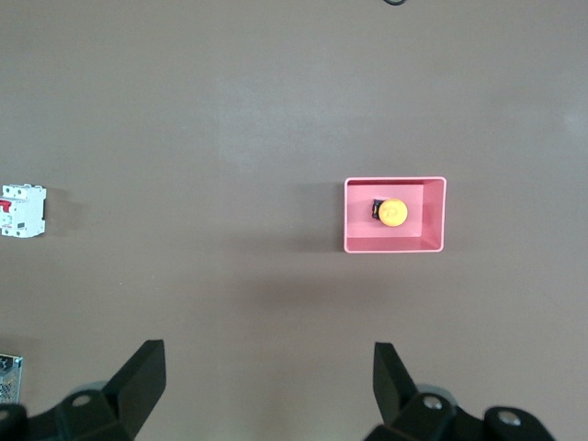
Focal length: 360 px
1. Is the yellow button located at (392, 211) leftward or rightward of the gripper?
right
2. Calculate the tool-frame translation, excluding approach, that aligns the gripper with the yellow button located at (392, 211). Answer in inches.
right 5.8 inches and up 1.4 inches
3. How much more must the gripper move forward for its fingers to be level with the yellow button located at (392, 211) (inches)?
13.3 inches
